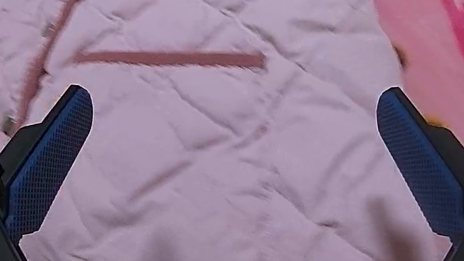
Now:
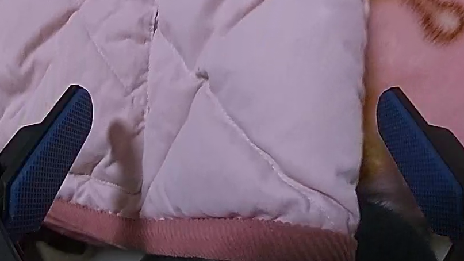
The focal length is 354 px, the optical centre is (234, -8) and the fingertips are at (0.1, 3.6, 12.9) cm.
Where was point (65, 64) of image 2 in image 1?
[190, 211]
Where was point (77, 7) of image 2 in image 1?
[194, 160]
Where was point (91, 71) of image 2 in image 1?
[220, 219]
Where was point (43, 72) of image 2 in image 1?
[161, 213]
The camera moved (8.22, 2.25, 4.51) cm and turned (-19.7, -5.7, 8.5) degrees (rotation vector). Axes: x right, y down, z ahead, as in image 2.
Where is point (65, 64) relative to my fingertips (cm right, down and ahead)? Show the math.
Match in image 1: (190, 211)
Lens distortion: too large to triangulate
Depth by eye ~ 14.6 cm
Right of the camera ~ -7.7 cm
Down from the camera ~ 3.3 cm
From the fingertips = (right, down, depth) - fingertips = (-7.7, 3.3, 14.6) - (0.1, 3.6, 12.9) = (-7.8, -0.3, 1.7) cm
Between the fingers? no
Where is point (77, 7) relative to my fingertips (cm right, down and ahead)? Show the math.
Match in image 1: (194, 160)
Lens distortion: noticeable, but triangulation still works here
Corrected for the turn = (194, 160) rotated by (19.7, 5.7, -8.5) degrees = (246, 28)
Shift in x = 246 - 77 = 169 px
Pixels from centre = 246 - 234 = 12 px
Depth = (focal length * move right - pixels from centre * move ahead) / shift = (354 * 8.22 - 12 * 4.51) / 169 = (2909.88 - 54.12) / 169 = 2855.76 / 169 = 16.9 cm
Right of the camera ~ -8.1 cm
Down from the camera ~ 0.7 cm
From the fingertips = (right, down, depth) - fingertips = (-8.1, 0.7, 16.9) - (0.1, 3.6, 12.9) = (-8.2, -2.9, 4.0) cm
Between the fingers? no
